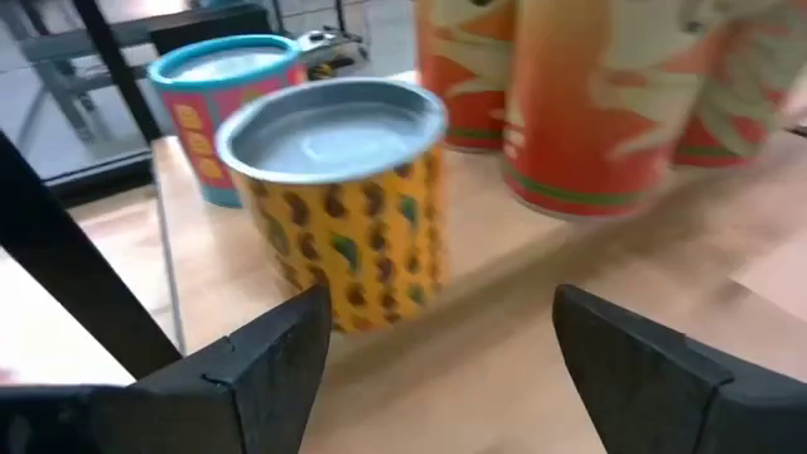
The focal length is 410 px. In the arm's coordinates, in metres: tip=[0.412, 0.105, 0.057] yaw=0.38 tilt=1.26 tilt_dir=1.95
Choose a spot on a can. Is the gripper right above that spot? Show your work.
Can: at (337, 196)
Where the gripper would land: (438, 425)
Error right in the picture ≈ -0.026 m
Error up in the picture ≈ 0.005 m
Picture right, in the arm's axes = (cos(yaw), sin(yaw)) = (cos(0.38), sin(0.38)) = (0.929, 0.371)
Picture up, in the arm's axes = (-sin(yaw), cos(yaw)) = (-0.371, 0.929)
Move = error right · picture right + error up · picture up = -0.026 · (0.929, 0.371) + 0.005 · (-0.371, 0.929) = (-0.026, -0.005) m
New position = tip + move = (0.412, 0.105) + (-0.026, -0.005) = (0.386, 0.100) m
Length of the move = √((-0.026)² + (-0.005)²) = 0.026 m
Lined up (within 0.02 m)? 0.026 ≥ 0.02, so no
